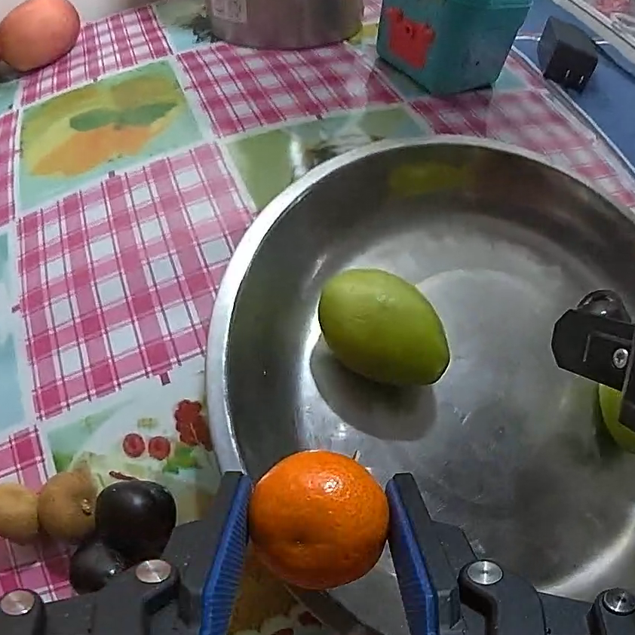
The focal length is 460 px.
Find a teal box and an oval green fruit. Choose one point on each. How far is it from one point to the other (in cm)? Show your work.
Teal box: at (449, 19), depth ≈ 20.5 cm
Oval green fruit: at (382, 335), depth ≈ 15.9 cm
Difference across the image ≈ 19.6 cm
Depth difference = 20.5 − 15.9 = 4.6 cm
Distance = √(difference across the image² + depth difference²) = √(19.6² + 4.6²) = 20.1 cm
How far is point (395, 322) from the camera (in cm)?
15.8
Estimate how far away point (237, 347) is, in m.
0.16
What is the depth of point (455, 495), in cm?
16.7
